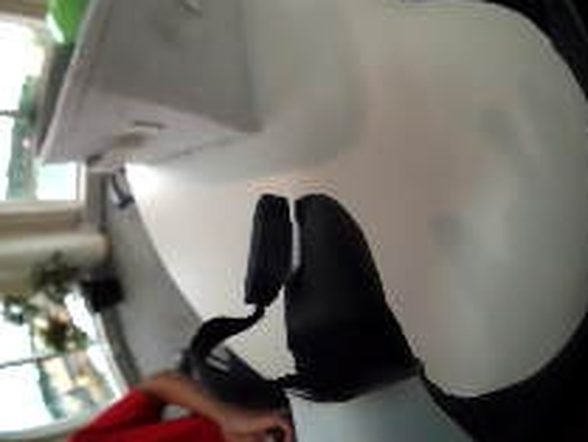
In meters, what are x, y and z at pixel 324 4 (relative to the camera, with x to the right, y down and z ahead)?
(0.048, -0.173, 0.134)

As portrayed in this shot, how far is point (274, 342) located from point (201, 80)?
0.769ft

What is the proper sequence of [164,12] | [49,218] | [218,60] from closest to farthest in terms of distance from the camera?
[164,12]
[218,60]
[49,218]

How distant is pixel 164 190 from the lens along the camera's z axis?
0.741 ft

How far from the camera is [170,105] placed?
9.4cm

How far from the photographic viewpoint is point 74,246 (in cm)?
116.1

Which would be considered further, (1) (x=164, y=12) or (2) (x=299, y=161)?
(2) (x=299, y=161)

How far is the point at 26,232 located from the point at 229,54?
2.29 metres

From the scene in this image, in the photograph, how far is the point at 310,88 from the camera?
0.513ft

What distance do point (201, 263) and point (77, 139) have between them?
174 millimetres

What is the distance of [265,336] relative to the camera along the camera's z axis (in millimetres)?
211

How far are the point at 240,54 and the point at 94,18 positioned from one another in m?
0.14

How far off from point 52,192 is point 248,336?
2.34 m

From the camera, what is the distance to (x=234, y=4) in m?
0.14

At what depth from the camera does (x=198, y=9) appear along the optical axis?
0.325 feet

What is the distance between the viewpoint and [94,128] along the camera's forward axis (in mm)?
83

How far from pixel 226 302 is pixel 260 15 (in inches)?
11.60

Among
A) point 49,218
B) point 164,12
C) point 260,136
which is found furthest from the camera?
point 49,218

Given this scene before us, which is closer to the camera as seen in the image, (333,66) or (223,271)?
(333,66)

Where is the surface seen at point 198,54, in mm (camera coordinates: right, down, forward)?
(-55, -110, 107)

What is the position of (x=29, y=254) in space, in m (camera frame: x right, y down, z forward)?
(-1.834, 0.443, 0.824)

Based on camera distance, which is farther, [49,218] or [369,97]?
[49,218]

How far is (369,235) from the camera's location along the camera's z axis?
0.16m
